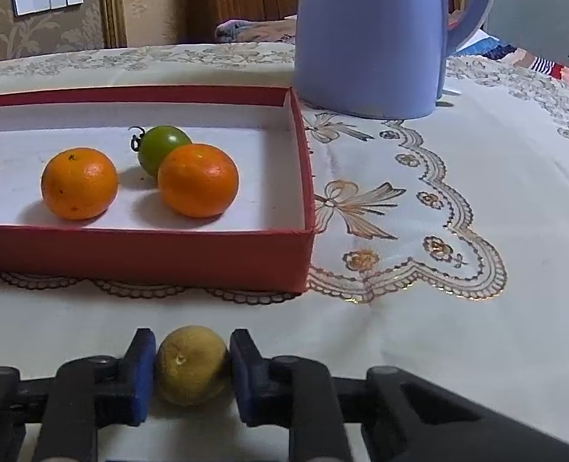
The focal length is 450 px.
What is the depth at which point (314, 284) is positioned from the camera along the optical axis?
0.21 metres

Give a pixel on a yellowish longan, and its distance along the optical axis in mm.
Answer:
(192, 366), 126 mm

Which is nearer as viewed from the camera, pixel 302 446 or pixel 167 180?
pixel 302 446

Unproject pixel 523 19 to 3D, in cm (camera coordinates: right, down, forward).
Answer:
(188.7, -154.2, 281.7)

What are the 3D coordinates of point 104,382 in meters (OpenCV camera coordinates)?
(-0.038, 0.034, 0.090)

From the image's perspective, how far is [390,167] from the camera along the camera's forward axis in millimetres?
308

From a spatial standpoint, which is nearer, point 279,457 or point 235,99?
point 279,457

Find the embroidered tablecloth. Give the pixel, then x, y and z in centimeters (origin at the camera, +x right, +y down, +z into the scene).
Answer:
(479, 270), at (10.3, 2.0, 22.1)

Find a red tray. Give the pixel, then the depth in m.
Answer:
(60, 248), 0.180 m

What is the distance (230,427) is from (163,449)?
0.02m

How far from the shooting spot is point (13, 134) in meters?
0.33

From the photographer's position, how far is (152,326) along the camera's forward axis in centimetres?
17.8

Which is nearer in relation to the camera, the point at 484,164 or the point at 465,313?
the point at 465,313

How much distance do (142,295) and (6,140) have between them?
9.25 inches

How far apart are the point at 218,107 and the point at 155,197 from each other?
11.4 centimetres

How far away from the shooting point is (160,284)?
0.20 m

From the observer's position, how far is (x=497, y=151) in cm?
35.3

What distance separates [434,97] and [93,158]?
0.33 m

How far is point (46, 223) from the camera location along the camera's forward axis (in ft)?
0.75

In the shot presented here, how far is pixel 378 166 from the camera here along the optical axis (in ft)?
1.01
